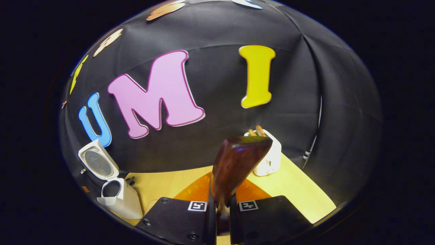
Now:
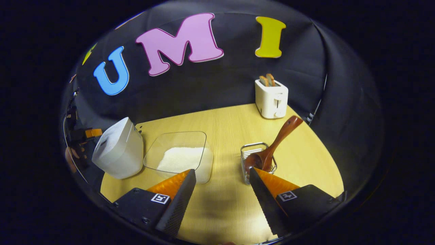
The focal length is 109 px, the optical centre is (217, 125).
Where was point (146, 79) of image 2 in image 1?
[129, 138]
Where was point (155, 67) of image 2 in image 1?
[134, 130]
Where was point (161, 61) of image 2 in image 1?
[138, 122]
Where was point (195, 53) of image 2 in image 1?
[172, 116]
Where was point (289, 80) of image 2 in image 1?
[280, 125]
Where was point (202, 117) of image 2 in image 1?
[192, 176]
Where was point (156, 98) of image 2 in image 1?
[142, 157]
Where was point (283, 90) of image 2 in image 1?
[277, 146]
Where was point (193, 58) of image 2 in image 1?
[171, 121]
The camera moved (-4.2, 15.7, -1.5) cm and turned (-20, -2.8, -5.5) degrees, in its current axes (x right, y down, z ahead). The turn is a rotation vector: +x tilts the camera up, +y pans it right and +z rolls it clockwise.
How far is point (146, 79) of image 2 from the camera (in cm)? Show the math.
Match in image 1: (129, 138)
Lens distortion: too large to triangulate
Estimated depth ≈ 41.3 cm
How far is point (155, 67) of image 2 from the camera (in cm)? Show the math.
Match in image 1: (134, 130)
Lens distortion: too large to triangulate
Estimated depth ≈ 36.9 cm
